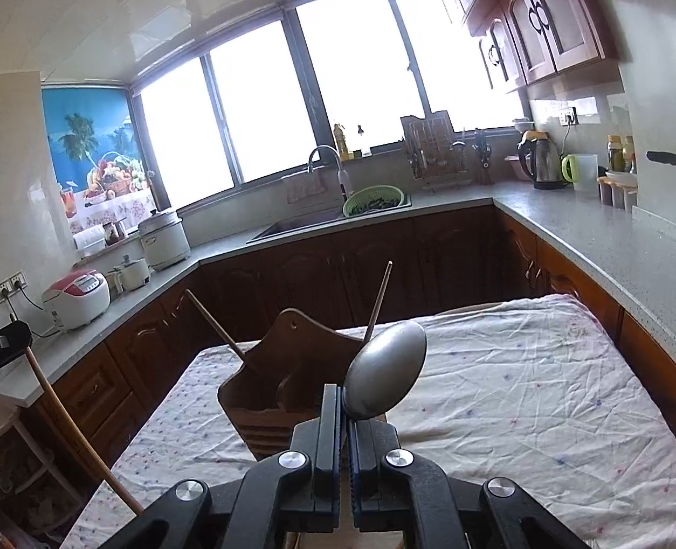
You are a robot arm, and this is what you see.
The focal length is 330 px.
Estimate how far from the lens point (138, 159) is.
Answer: 2.09 meters
Estimate how far from the lens point (331, 292) is.
Answer: 1.54 meters
Estimate how far from the lens point (449, 255) is.
Answer: 1.36 meters
Estimate how far from the lens point (228, 271) is.
Answer: 1.59 meters
